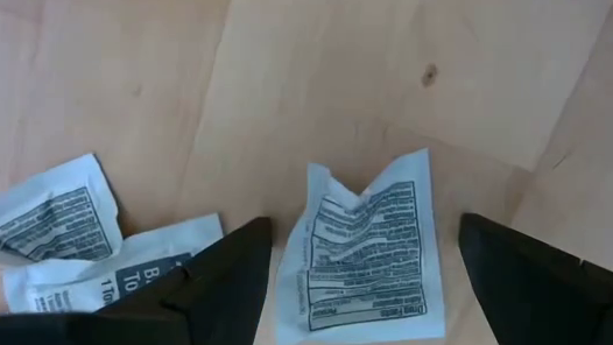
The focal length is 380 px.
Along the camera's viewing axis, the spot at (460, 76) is nine centimetres out.
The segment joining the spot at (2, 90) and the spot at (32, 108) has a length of one centimetre.
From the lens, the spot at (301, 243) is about ten centimetres away.
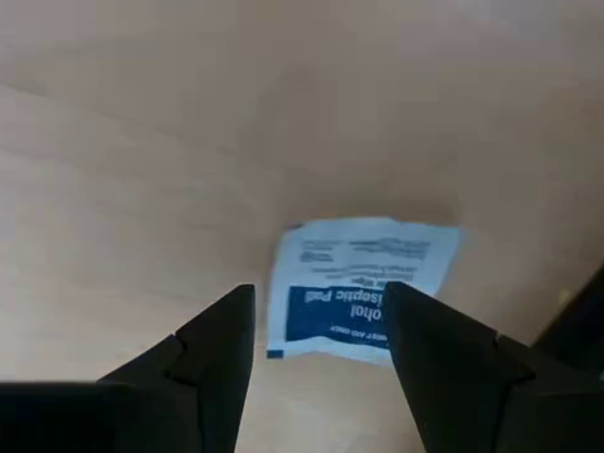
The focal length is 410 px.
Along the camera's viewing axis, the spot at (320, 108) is ten centimetres out.
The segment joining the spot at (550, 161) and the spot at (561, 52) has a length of three centimetres.
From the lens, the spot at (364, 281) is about twelve centimetres away.
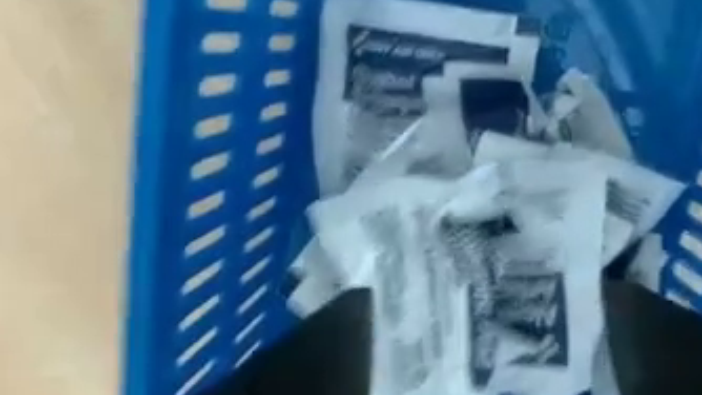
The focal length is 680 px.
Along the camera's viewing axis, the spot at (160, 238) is eleven centimetres out.
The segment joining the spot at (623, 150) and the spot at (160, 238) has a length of ten centimetres.
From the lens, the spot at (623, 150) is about fourteen centimetres away.
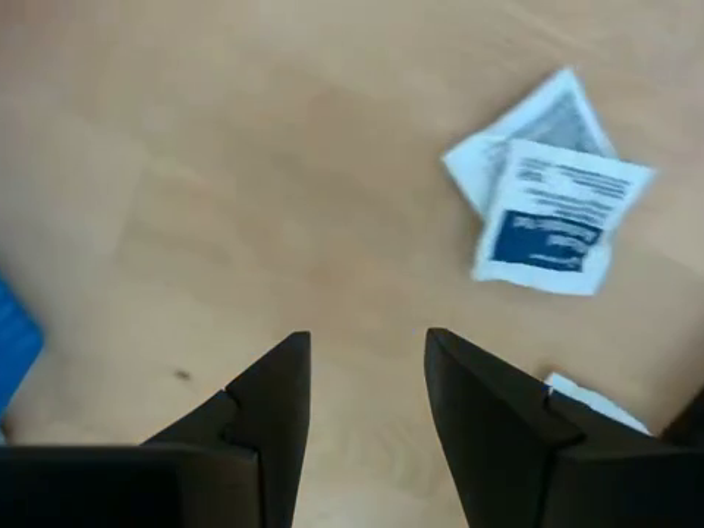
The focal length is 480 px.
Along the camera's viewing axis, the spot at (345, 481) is twenty-two centimetres out.
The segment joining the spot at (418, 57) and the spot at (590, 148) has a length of seven centimetres.
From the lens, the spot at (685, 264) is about eighteen centimetres away.
